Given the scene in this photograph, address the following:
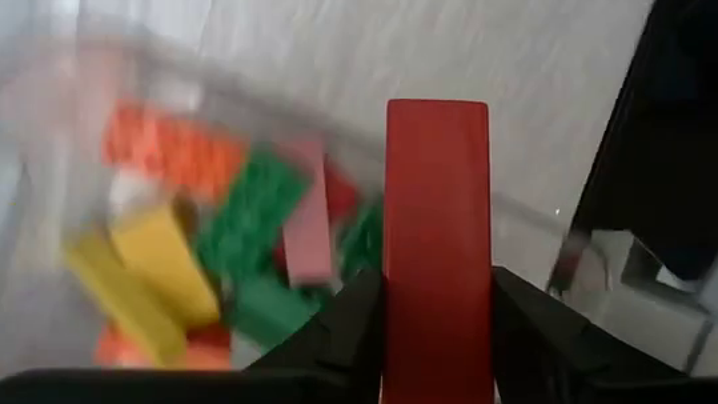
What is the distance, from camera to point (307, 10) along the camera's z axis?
23.8 cm

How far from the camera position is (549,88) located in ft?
0.945

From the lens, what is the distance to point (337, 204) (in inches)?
9.52

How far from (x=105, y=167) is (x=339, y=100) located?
0.428 ft

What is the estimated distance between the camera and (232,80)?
0.239 m

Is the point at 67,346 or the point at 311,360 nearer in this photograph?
the point at 311,360

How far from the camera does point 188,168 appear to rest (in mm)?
220

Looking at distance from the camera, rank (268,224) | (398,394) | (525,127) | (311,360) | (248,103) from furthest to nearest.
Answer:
(525,127) > (248,103) > (268,224) > (398,394) > (311,360)

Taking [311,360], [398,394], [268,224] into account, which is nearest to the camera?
[311,360]

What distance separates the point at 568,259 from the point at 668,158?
450mm

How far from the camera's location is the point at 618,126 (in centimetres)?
30.9

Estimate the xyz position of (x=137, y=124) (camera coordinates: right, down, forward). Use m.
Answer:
(-0.104, -0.036, 0.209)

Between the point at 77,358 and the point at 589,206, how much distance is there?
1.179 ft

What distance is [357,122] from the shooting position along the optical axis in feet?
0.859

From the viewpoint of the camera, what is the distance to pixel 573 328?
0.069 m

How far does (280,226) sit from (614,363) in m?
0.179

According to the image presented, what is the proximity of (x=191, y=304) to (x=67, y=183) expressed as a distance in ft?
0.299

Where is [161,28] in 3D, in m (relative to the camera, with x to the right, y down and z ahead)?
(-0.099, -0.087, 0.224)

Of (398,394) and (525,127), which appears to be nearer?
(398,394)

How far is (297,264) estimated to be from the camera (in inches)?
9.22

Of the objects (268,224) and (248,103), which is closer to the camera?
(268,224)

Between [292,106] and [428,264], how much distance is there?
17.9 cm

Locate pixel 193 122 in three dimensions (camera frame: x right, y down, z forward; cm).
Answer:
(-8.9, -4.3, 23.9)
